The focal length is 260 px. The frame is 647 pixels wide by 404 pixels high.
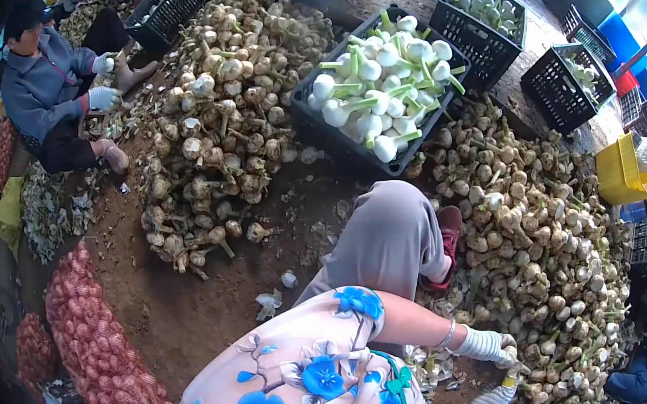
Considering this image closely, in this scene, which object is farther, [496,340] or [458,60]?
[458,60]

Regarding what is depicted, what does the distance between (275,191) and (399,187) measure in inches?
19.50

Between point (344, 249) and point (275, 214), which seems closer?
point (344, 249)

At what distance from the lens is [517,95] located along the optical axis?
0.72 meters

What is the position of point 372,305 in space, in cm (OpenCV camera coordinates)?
(5.5, 12.3, 28.1)

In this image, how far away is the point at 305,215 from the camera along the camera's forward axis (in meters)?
0.75

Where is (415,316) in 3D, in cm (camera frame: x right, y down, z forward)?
(12.7, 16.5, 32.3)

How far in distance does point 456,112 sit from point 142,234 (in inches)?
49.13

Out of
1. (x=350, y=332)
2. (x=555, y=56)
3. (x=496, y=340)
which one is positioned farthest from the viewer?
(x=555, y=56)

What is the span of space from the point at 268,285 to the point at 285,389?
61.5 cm

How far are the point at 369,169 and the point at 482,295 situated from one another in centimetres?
55.0

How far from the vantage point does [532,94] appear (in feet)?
2.36

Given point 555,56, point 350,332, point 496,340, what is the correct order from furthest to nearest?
point 555,56 → point 496,340 → point 350,332

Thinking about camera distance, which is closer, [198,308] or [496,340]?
[496,340]

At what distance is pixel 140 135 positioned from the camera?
846 millimetres

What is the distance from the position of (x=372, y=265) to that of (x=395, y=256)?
3.4 centimetres

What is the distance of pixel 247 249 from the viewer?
2.396ft

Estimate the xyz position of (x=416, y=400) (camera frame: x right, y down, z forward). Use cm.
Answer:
(9.8, 23.0, 21.3)

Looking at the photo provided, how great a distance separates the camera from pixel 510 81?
73.4cm

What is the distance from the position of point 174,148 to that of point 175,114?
0.10 m

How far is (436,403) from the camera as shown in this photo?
0.61 metres

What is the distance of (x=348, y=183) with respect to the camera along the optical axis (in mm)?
759

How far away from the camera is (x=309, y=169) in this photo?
0.78 m
